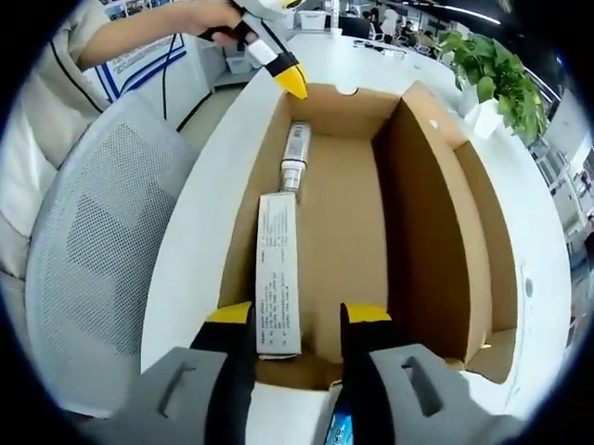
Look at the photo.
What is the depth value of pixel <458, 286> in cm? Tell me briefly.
Measured from the camera, pixel <458, 286> is 9cm away.
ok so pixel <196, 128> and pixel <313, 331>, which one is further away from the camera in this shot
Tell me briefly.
Measured from the camera, the farther of pixel <196, 128> and pixel <313, 331> is pixel <196, 128>.
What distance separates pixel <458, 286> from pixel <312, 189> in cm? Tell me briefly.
Taking depth into account, pixel <458, 286> and pixel <312, 189> are 18cm apart.
